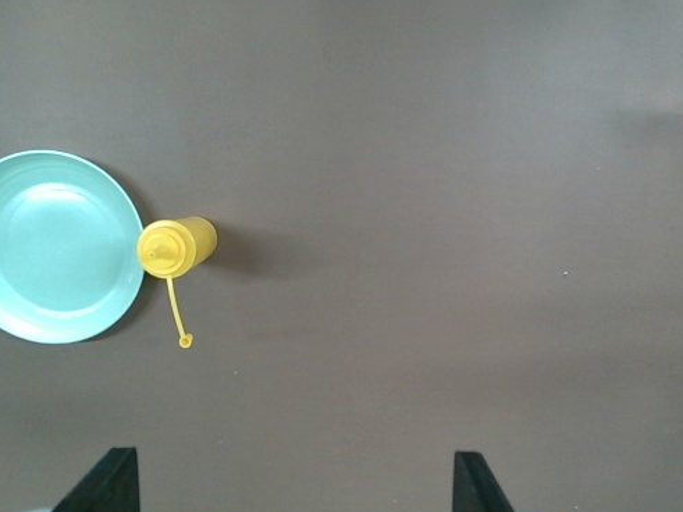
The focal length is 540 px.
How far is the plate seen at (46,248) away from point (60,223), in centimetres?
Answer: Roughly 3.1 centimetres.
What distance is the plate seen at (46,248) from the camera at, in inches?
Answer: 22.2 inches from the camera.
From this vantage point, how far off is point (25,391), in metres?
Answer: Roughly 0.587 metres from the viewpoint.
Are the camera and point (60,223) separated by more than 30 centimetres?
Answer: yes
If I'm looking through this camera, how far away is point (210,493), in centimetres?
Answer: I'd estimate 60.8 centimetres.
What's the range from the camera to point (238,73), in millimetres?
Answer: I'd estimate 556 millimetres.
